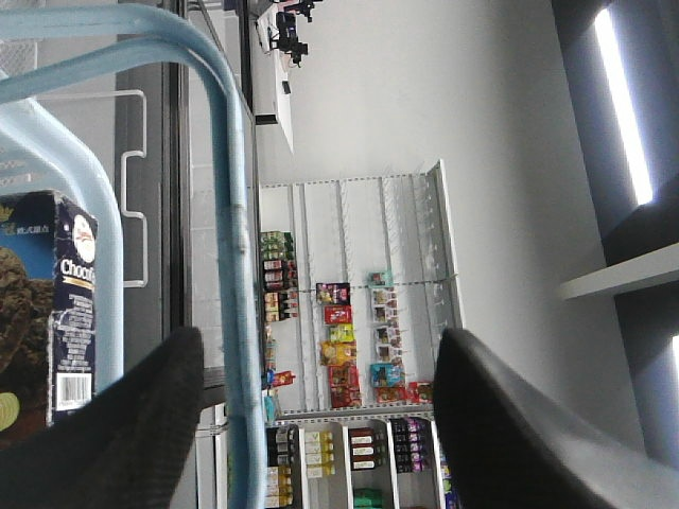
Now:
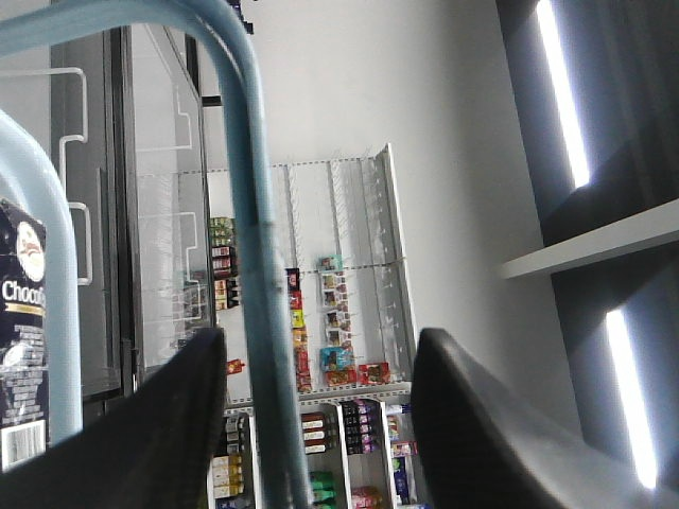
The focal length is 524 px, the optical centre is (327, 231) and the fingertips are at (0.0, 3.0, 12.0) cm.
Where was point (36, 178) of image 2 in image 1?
[91, 181]
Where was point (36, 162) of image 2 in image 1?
[91, 168]
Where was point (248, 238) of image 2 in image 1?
[224, 216]
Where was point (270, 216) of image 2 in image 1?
[238, 200]
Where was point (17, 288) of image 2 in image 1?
[72, 266]
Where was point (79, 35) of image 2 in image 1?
[131, 66]
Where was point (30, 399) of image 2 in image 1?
[80, 354]
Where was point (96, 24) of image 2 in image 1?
[133, 62]
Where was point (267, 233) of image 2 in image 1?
[236, 213]
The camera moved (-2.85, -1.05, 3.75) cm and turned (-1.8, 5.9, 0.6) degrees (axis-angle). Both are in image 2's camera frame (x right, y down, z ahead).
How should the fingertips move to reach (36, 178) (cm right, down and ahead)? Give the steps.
Same point in image 1: (91, 181)
Lens distortion: small
Corrected for the turn = (91, 181) rotated by (1.8, -5.9, -0.6) degrees = (21, 164)
Disparity in x = 21 − 36 = -15 px
Pixels from centre = 21 − 327 = -306 px
Depth = (focal length × move right − pixels from centre × move ahead) ÷ disparity = (524 × (-2.85) − (-306) × 3.75) ÷ (-15) = (-1493.4 − (-1147.5)) ÷ (-15) = -345.9 ÷ (-15) = 23.1 cm
Right of the camera = (x − centre x) × depth ÷ focal length = (36 − 327) × 23.1 ÷ 524 = -12.8 cm
Down from the camera = (y − centre y) × depth ÷ focal length = (178 − 231) × 23.1 ÷ 524 = -2.3 cm
From the fingertips = (right, down, depth) − fingertips = (-12.8, -2.3, 23.1) − (0.0, 3.0, 12.0) = (-12.8, -5.3, 11.1) cm
Would the fingertips close on that exact spot? no
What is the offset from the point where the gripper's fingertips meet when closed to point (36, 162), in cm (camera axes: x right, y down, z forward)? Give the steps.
Same point in image 1: (91, 168)
Lens distortion: small, but the point shifts too little to triangulate reliably
Depth by eye ≈ 22.1 cm
Right of the camera ≈ -12.1 cm
Down from the camera ≈ -2.9 cm
From the fingertips = (right, down, depth) − fingertips = (-12.1, -2.9, 22.1) − (0.0, 3.0, 12.0) = (-12.1, -5.9, 10.1) cm
Would the fingertips close on that exact spot? no
